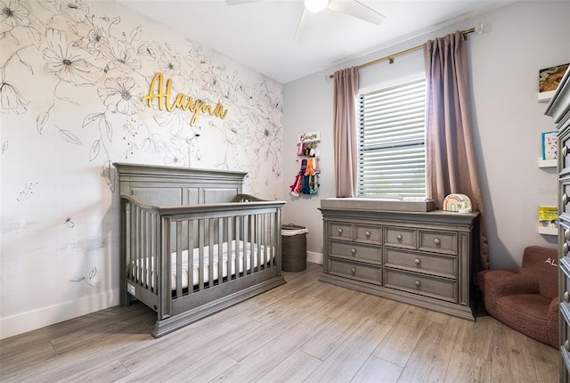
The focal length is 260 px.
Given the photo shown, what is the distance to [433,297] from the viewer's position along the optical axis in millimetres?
2033

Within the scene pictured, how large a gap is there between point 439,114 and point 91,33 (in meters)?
2.98

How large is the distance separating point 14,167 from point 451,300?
321 centimetres

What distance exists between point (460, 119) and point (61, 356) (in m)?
3.31

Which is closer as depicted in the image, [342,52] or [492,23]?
[492,23]

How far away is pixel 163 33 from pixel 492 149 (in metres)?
3.11

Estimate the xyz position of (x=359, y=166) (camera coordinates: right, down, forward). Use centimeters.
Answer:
(87, -30, 300)

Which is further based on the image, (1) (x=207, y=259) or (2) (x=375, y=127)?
(2) (x=375, y=127)

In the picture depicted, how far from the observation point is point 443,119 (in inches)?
91.8

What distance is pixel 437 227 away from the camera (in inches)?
79.7

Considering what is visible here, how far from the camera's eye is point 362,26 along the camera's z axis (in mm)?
2373

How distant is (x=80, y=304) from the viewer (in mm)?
1934

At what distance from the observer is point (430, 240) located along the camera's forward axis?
2.07 meters

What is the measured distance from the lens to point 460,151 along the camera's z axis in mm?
2246

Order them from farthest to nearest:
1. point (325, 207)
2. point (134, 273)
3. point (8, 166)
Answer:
1. point (325, 207)
2. point (134, 273)
3. point (8, 166)

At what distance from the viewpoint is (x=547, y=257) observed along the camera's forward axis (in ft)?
6.06

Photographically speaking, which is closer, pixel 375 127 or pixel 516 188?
pixel 516 188

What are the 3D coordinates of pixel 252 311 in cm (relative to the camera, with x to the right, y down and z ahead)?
(-25, 94, 200)

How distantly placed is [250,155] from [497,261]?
271cm

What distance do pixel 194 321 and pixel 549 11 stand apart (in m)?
3.52

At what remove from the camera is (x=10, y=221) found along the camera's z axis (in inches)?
65.4

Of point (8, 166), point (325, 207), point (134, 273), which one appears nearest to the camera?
point (8, 166)

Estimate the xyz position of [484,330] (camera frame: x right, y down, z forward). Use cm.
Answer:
(133, 93, 170)
